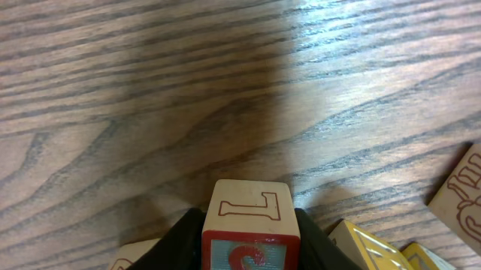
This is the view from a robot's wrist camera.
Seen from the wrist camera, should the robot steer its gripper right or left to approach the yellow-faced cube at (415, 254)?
Right.
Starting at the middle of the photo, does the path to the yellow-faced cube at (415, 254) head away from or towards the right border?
Towards.
